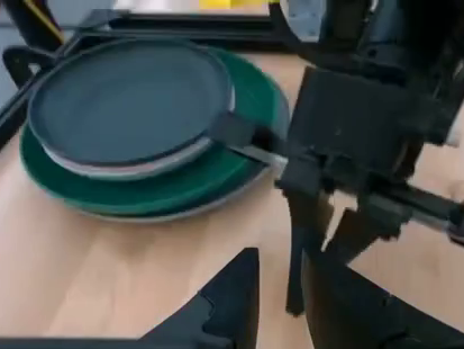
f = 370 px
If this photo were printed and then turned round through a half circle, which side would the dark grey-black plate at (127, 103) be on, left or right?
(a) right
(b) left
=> a
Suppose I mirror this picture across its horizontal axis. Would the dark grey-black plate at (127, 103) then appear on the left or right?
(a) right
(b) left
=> b
